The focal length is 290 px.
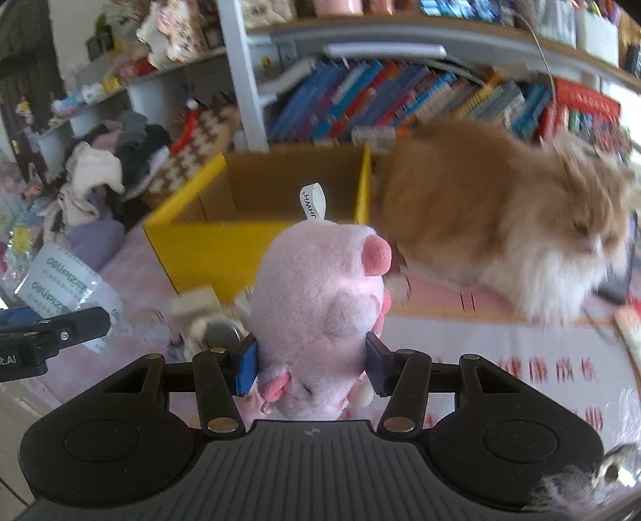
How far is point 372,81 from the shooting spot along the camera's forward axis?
20.75 inches

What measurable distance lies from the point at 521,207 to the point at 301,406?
30.4 cm

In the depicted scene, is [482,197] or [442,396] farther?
[482,197]

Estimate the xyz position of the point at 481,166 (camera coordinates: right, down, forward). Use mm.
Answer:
(211, -124, 309)

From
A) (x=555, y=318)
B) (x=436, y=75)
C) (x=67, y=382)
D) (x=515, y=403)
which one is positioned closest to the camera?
(x=515, y=403)

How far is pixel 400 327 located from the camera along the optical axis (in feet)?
0.993

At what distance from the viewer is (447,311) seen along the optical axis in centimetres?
30.8

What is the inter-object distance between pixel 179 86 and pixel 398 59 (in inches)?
29.14

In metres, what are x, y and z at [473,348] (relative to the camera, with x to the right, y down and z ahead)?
(0.169, 0.083, 0.267)

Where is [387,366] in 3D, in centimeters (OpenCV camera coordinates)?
(2.7, 3.4, 9.6)

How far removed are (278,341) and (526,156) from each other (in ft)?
1.150

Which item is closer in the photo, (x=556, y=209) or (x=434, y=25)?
(x=556, y=209)

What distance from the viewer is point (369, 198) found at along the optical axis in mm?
376

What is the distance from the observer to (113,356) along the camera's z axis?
311 mm

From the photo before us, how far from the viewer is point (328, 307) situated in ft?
0.392

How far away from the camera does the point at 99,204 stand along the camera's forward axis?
1.698ft

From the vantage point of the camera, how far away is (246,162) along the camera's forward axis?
45.5 centimetres

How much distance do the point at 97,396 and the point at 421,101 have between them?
2.177 feet

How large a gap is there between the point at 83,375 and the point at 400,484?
411 millimetres

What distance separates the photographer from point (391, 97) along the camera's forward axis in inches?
21.18

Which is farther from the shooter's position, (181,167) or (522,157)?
(181,167)

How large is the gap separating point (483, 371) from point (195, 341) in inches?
8.94

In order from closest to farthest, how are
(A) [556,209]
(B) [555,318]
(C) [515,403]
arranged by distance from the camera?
(C) [515,403] < (A) [556,209] < (B) [555,318]
